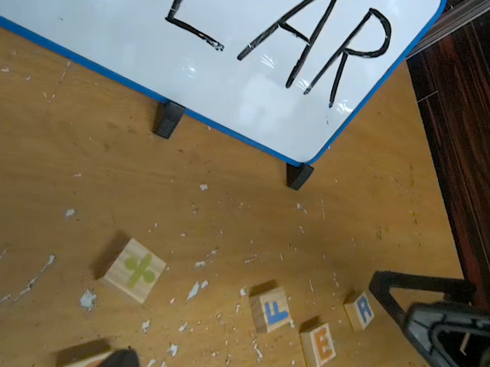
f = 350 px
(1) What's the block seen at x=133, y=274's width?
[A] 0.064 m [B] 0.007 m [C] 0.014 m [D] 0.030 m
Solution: D
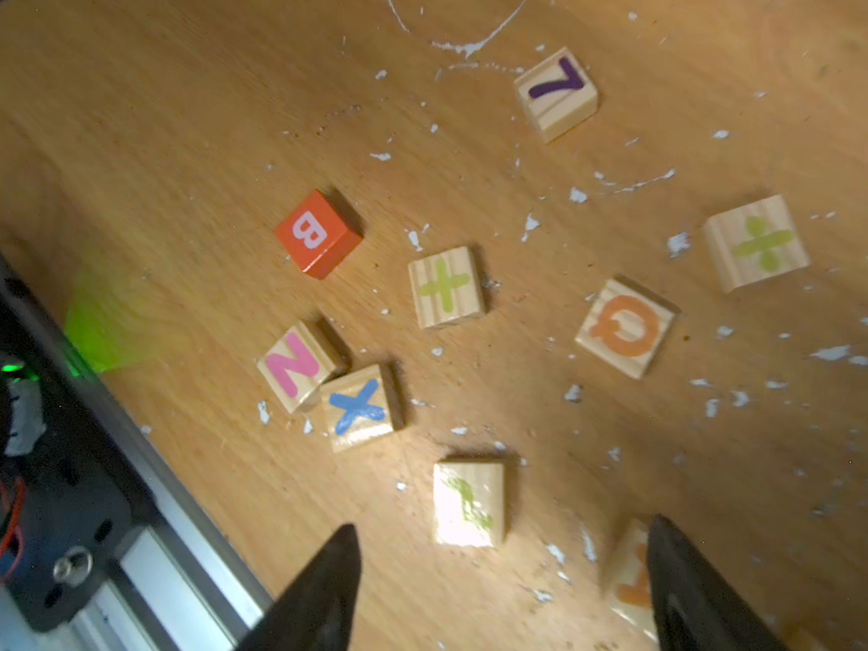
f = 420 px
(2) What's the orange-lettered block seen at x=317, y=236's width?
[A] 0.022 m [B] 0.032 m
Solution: B
